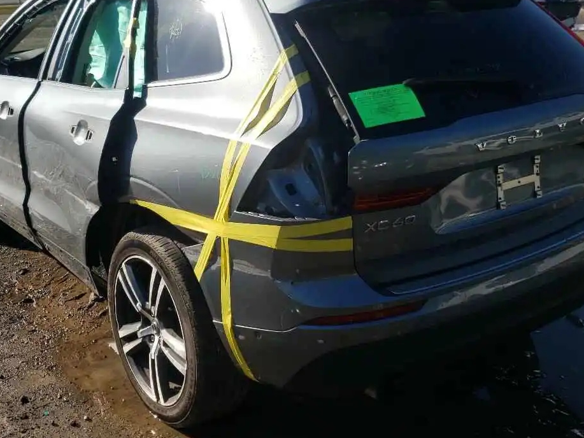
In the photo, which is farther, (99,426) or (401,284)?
(99,426)

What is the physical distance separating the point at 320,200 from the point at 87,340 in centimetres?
212

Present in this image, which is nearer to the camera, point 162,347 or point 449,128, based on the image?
point 449,128

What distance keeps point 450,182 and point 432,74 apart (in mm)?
403

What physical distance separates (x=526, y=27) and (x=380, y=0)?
28.3 inches

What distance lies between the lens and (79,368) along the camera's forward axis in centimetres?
397

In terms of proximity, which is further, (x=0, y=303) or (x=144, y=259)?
(x=0, y=303)

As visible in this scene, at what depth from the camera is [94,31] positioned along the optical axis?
403 cm

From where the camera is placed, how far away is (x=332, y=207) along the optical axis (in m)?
2.59

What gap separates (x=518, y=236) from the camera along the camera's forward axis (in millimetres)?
3005

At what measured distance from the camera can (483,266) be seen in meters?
2.86

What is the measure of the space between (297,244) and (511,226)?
88 centimetres

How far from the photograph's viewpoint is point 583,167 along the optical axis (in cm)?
324

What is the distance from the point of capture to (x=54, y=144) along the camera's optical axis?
3903 millimetres

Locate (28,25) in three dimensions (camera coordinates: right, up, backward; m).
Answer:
(-1.63, 1.20, -5.00)

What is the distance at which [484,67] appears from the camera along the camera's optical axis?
302 cm

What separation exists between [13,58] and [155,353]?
295cm

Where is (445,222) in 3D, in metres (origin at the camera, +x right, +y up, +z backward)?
(0.52, -0.01, -2.79)

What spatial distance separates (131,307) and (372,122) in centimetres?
150

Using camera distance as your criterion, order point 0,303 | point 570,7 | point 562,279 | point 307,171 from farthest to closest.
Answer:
point 570,7
point 0,303
point 562,279
point 307,171

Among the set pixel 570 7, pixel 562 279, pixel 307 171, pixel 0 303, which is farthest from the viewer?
pixel 570 7

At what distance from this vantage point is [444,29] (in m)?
3.04

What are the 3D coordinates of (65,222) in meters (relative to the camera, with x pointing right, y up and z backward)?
(-1.07, -0.02, -3.89)
